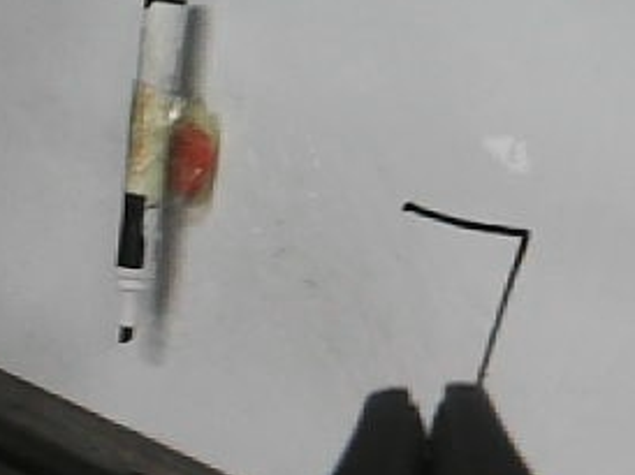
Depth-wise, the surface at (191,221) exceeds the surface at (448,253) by 7.7 centimeters.
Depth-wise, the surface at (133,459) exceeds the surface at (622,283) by 13.7 centimeters.
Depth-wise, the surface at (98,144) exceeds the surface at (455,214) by 11.1 centimeters.
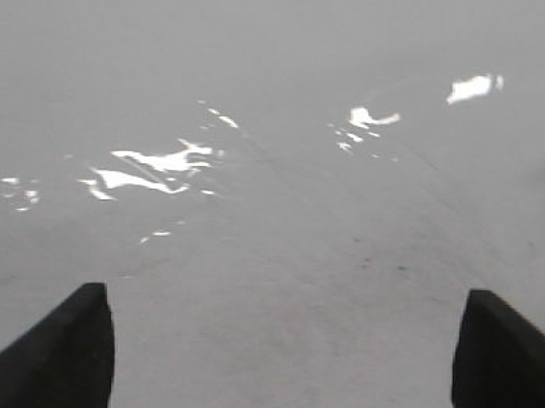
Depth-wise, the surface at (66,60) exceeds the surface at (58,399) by 13.7 centimeters.
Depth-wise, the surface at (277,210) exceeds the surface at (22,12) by 4.8 centimeters.
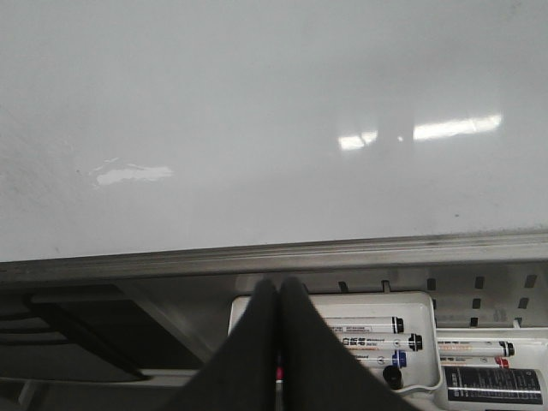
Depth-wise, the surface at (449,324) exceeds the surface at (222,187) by 15.6 centimeters.
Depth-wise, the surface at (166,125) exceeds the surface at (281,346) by 20.7 centimeters.
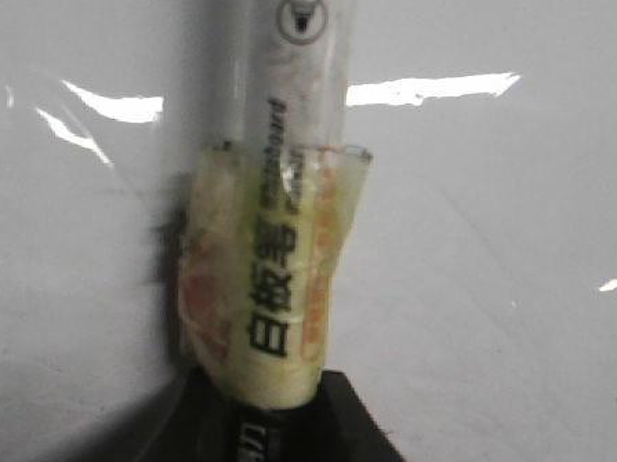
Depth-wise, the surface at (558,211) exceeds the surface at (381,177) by 2.5 centimeters.
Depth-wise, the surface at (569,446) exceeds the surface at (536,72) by 4.0 centimeters.
